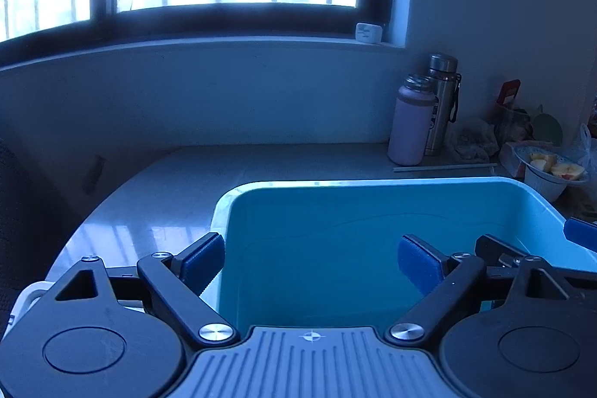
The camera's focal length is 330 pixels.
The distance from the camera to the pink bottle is 0.60 meters.
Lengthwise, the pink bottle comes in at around 0.19 meters.
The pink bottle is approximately 0.08 meters in width.
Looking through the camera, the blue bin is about 0.28 meters away.
